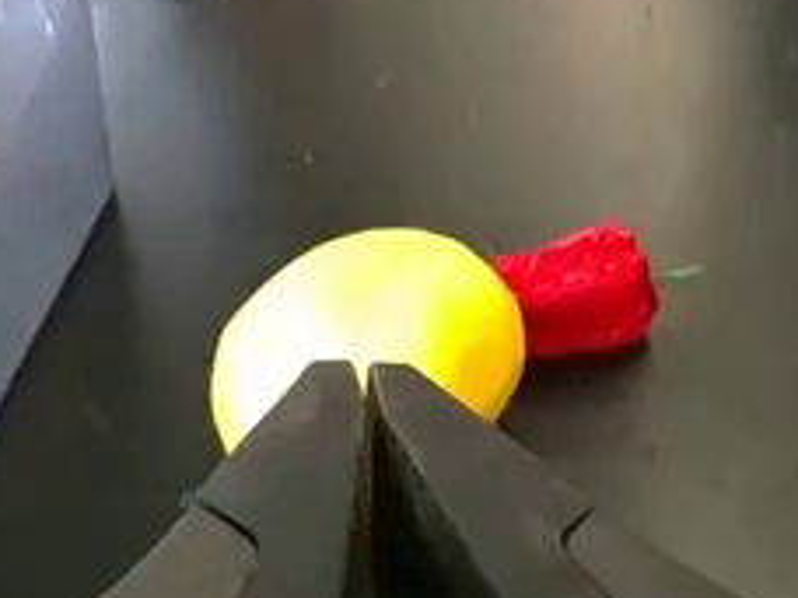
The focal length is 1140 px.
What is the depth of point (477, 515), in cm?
7.3
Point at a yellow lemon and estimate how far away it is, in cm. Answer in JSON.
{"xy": [386, 299], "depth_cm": 20.5}
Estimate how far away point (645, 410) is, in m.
0.234
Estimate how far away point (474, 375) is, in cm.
20.8
